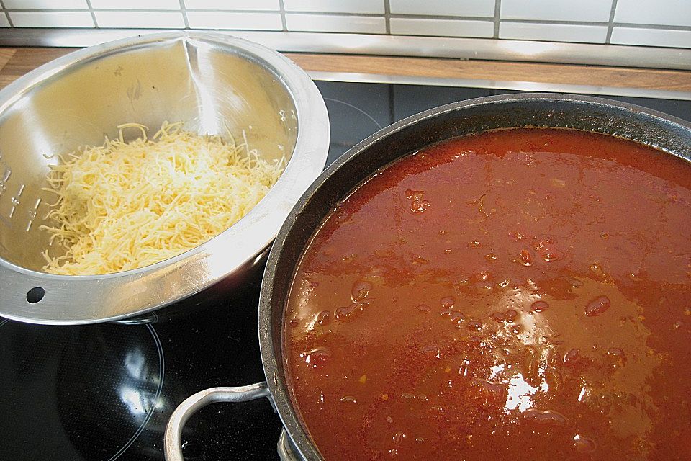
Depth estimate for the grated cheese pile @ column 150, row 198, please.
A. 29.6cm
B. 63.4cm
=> B
